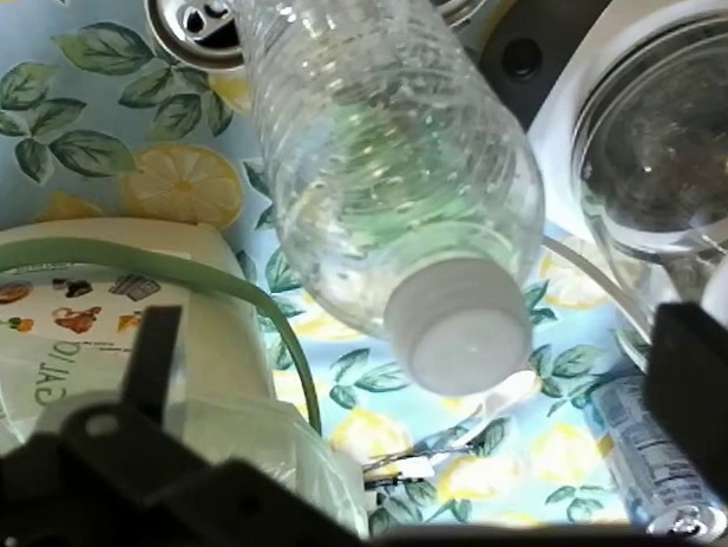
[request] Which is the more distant of the bottle near 382,118 and the spot at 211,545?
[reply] That's the bottle near 382,118.
[request] Depth estimate for the spot at 282,423, please. Roughly is fine.
[reply] 40 cm.
[request] For this image, determine the depth of the spot at 31,89. Roughly is fine.
[reply] Maybe 49 cm.
[request] i need the depth for the spot at 550,370
Roughly is fine.
[reply] Looks like 68 cm.
[request] Pick the farther one: the spot at 557,412 or the spot at 628,235.
[reply] That's the spot at 557,412.
[request] Range to the spot at 301,70? Roughly is fine.
[reply] Estimated at 23 cm.
[request] Calculate the distance from the spot at 282,423 to the spot at 211,545. Roughly is fine.
[reply] About 32 cm.
